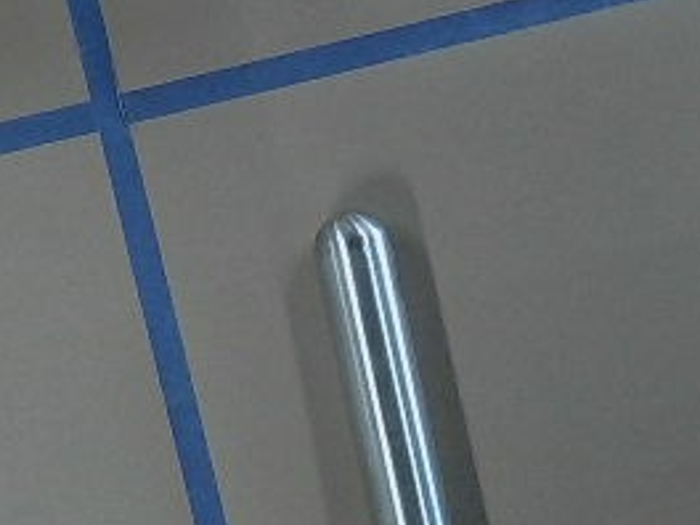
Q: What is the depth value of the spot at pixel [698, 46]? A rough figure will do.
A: around 0.39m
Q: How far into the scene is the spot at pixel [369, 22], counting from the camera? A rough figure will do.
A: around 0.39m
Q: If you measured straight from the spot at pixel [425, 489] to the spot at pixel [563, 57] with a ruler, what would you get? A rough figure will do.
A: around 0.14m
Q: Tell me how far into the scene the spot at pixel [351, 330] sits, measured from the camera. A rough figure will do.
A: around 0.38m
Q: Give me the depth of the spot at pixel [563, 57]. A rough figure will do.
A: around 0.39m
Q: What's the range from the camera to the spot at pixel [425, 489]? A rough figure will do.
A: around 0.38m
